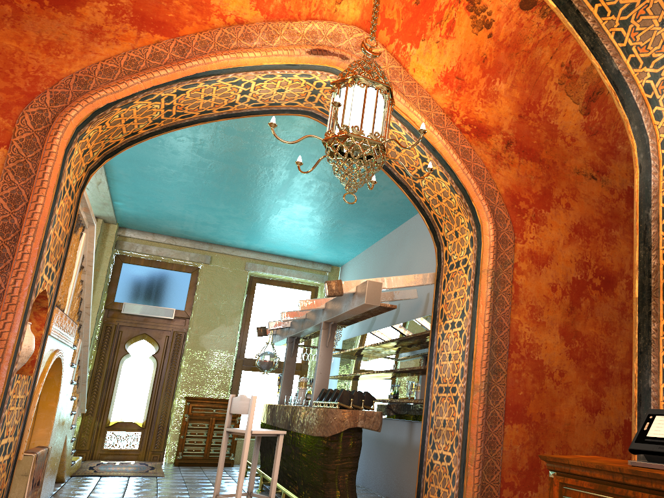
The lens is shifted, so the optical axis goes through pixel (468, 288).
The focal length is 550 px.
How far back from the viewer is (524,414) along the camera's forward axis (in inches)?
219

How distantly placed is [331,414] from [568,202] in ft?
11.5

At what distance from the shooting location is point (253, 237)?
10980 millimetres

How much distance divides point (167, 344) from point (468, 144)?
8552mm

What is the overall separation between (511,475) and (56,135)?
4702mm

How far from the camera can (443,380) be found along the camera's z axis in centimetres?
593

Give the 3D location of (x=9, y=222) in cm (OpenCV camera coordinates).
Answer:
(-313, -45, 378)

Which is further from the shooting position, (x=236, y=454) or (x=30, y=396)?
(x=236, y=454)

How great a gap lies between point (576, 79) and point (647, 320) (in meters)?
3.61

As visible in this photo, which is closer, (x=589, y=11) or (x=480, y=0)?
(x=589, y=11)

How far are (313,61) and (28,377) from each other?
11.4 feet

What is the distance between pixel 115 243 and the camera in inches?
427

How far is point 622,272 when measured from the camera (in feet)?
21.4

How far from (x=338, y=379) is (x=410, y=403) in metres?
3.62

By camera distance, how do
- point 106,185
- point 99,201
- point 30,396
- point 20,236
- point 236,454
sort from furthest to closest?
point 236,454
point 99,201
point 106,185
point 30,396
point 20,236

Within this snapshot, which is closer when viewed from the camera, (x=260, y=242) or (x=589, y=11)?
(x=589, y=11)

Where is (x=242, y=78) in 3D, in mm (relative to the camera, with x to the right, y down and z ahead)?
(-2051, -1905, 5000)

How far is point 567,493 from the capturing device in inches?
130

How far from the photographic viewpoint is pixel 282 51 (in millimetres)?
4833

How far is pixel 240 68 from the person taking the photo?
483 centimetres

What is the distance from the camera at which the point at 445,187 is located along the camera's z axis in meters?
5.95

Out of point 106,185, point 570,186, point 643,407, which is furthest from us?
point 106,185

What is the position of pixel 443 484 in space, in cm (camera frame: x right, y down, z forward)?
(-19, 196, 555)
